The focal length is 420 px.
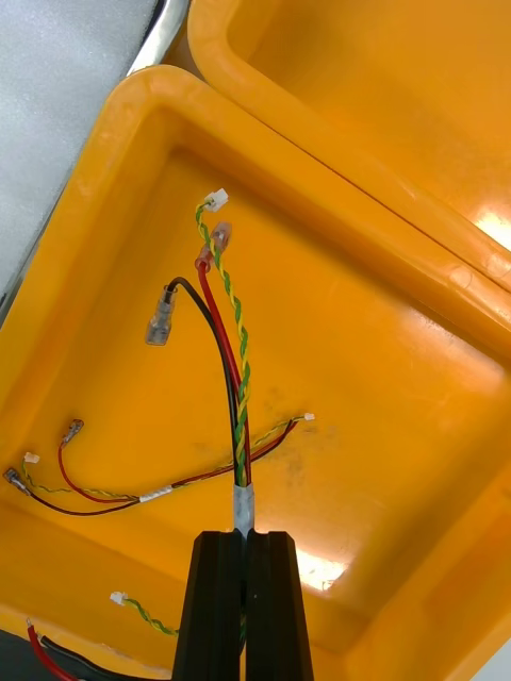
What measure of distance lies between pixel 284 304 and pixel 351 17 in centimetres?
15.7

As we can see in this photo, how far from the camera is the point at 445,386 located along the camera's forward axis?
0.279m

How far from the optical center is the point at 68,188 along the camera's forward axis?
0.579 feet

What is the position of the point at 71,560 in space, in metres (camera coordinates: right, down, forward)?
(-0.119, 0.150, 0.283)

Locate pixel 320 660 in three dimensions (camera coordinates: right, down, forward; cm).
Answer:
(5.9, 25.4, 32.9)

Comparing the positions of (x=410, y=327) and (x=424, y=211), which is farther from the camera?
(x=410, y=327)

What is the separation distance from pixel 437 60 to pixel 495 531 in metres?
0.297

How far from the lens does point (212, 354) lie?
26.6cm

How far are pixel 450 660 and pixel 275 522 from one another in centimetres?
13.6

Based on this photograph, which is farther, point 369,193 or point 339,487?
point 339,487

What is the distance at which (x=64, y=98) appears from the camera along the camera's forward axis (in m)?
0.220

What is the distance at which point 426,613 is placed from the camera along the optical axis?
297 millimetres

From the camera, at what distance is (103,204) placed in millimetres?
181

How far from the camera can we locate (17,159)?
228 millimetres

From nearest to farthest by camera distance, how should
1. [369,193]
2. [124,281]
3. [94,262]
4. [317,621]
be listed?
[369,193] → [94,262] → [124,281] → [317,621]

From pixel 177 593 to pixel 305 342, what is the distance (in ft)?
0.684

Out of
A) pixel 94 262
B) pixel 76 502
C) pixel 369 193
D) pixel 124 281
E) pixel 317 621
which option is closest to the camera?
pixel 369 193

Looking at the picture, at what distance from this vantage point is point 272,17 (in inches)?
8.52

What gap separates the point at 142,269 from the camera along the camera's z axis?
250 millimetres

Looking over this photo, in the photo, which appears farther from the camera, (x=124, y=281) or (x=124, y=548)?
(x=124, y=548)

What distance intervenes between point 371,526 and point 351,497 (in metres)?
0.030

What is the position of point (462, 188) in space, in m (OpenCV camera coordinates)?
(0.127, -0.089, 0.244)
